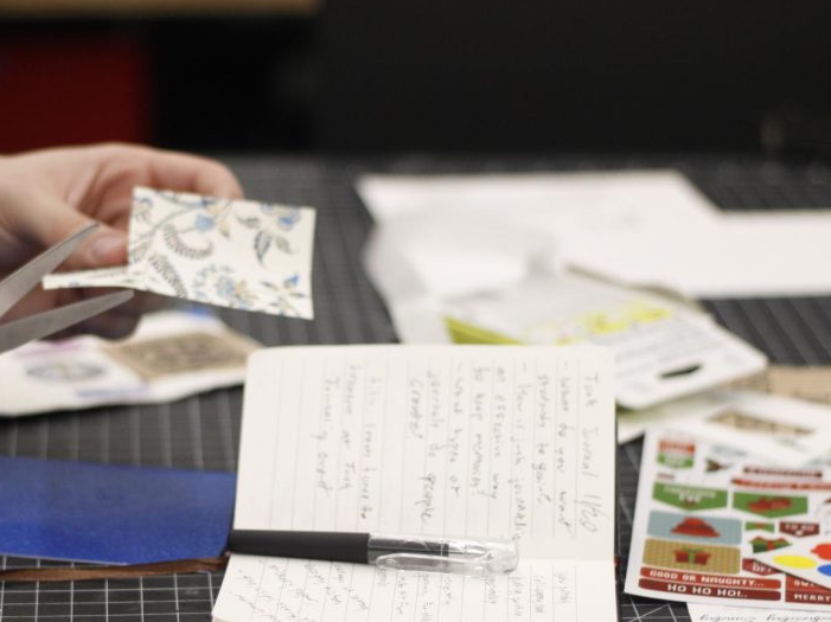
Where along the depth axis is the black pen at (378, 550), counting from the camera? around 105.6 cm
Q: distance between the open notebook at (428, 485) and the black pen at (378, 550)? around 4.0 cm
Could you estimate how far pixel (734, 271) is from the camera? around 145.5 cm
